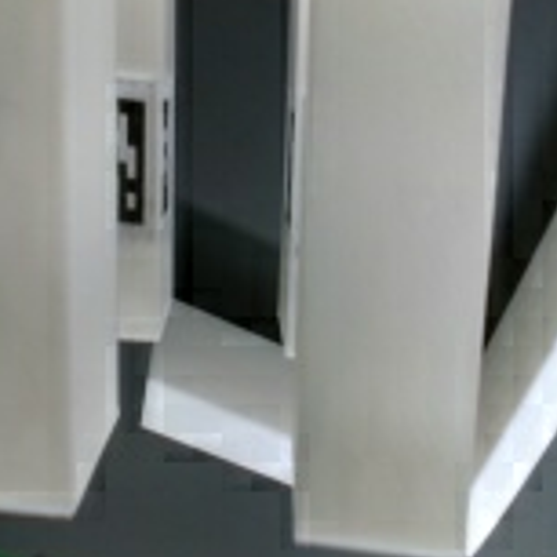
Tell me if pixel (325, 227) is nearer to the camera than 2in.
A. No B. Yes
A
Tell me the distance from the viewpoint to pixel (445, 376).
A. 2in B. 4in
B
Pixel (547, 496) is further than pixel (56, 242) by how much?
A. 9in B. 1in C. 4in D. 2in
A
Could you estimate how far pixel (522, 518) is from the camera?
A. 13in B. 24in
A
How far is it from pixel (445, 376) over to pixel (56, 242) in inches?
3in.
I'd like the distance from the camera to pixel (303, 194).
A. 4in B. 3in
A
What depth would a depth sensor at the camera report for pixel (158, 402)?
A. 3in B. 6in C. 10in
C
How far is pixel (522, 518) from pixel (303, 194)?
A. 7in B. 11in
B
